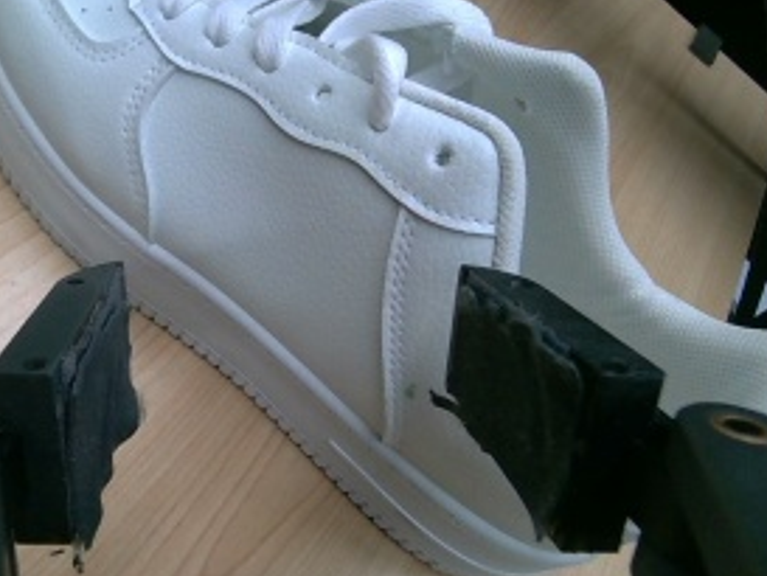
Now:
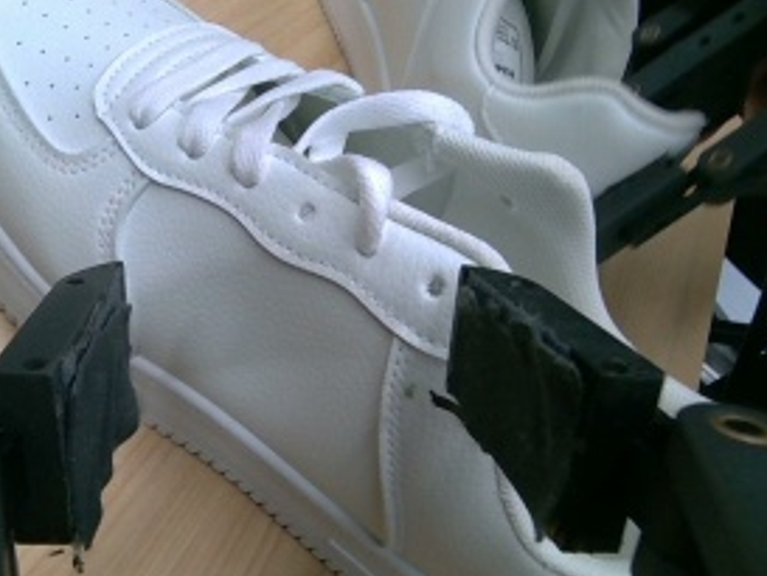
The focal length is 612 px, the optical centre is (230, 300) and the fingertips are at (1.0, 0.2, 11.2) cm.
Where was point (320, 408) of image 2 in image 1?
[327, 290]
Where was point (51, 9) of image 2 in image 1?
out of view
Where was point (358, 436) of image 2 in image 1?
[361, 316]
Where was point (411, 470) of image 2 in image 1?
[412, 347]
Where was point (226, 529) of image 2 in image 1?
[229, 430]
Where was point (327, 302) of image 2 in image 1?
[338, 178]
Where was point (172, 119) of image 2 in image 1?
[200, 11]
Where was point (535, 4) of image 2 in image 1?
out of view
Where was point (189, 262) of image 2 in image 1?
[208, 146]
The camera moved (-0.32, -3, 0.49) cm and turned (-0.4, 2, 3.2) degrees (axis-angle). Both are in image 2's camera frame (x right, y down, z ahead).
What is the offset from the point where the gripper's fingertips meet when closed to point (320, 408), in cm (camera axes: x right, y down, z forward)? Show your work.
Match in image 1: (327, 290)
Lens distortion: small
Corrected for the turn = (327, 290) rotated by (0.4, -2, -3.2) degrees = (304, 281)
Parallax in y = 281 - 408 = -127 px
Pixels from centre = 281 - 300 = -19 px
Depth = (focal length * move down - pixels from centre * move ahead) / parallax = (612 * (-3) - (-19) * 0.49) / (-127) = (-1836 - (-9.31)) / (-127) = -1826.69 / (-127) = 14.4 cm
Right of the camera = (x - centre x) * depth / focal length = (320 - 230) * 14.4 / 612 = 2.1 cm
Down from the camera = (y - centre y) * depth / focal length = (408 - 300) * 14.4 / 612 = 2.5 cm
Offset = (right, down, depth) - fingertips = (2.1, 2.5, 14.4) - (1.0, 0.2, 11.2) = (1.1, 2.3, 3.2) cm
Between the fingers? no
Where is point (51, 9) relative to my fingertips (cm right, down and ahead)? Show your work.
Match in image 1: out of view, so can't triangulate
Depth ~ 17.0 cm
Right of the camera = (x - centre x) * depth / focal length = (51 - 230) * 17.0 / 612 = -5.0 cm
Down from the camera = (y - centre y) * depth / focal length = (9 - 300) * 17.0 / 612 = -8.1 cm
Offset = (right, down, depth) - fingertips = (-5.0, -8.1, 17.0) - (1.0, 0.2, 11.2) = (-6.0, -8.3, 5.8) cm
Between the fingers? no
